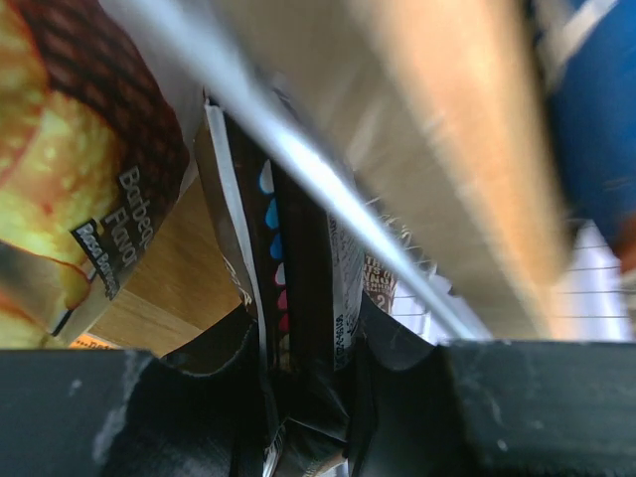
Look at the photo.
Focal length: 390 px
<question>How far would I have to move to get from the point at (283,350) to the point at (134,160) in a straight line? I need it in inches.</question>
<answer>2.4 in.</answer>
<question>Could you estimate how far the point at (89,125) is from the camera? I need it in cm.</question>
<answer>8.3 cm.</answer>
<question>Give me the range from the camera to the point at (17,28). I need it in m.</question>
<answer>0.069 m.</answer>
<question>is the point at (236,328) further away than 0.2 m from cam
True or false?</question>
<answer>False.</answer>
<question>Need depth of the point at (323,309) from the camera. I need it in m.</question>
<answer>0.086 m.</answer>
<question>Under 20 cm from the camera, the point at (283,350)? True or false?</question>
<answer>True.</answer>
